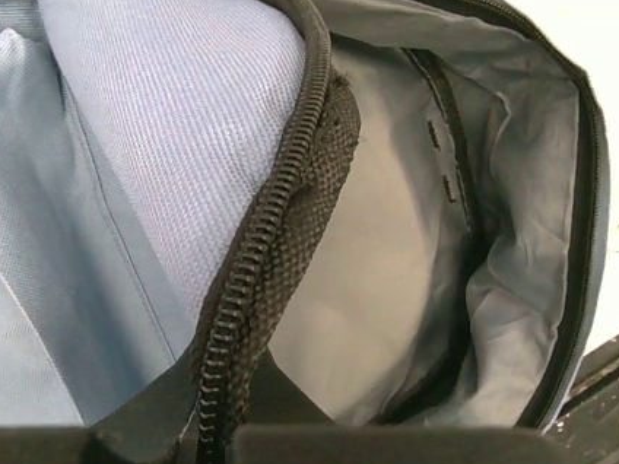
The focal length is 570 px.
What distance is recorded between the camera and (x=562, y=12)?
1.193 feet

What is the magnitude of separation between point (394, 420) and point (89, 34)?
257mm

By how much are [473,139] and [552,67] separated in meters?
0.073

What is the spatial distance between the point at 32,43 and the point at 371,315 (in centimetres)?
21.5

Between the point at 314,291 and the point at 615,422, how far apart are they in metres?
0.234

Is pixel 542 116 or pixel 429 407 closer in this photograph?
pixel 542 116

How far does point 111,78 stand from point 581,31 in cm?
31.2

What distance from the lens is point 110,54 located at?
167 millimetres

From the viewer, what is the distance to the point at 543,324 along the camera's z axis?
0.250m

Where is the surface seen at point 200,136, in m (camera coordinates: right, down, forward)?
(-0.027, -0.023, 0.140)

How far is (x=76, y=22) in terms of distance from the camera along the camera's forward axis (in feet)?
0.607

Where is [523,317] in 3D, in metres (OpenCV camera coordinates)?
(0.094, 0.038, 0.261)

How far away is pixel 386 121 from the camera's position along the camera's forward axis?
1.030 ft

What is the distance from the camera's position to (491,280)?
28.9 cm

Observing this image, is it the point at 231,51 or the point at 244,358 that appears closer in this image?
the point at 244,358

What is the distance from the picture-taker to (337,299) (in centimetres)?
31.9

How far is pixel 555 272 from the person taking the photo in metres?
0.243

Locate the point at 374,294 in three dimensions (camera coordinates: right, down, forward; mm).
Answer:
(36, 35, 323)

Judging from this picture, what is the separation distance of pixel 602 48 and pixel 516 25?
0.183 metres

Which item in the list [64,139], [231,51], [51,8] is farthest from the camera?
[64,139]

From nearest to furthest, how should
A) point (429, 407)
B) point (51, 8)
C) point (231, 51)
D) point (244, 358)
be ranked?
point (244, 358) → point (231, 51) → point (51, 8) → point (429, 407)

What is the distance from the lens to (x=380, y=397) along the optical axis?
33.0 centimetres

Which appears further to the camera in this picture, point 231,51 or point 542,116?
point 542,116
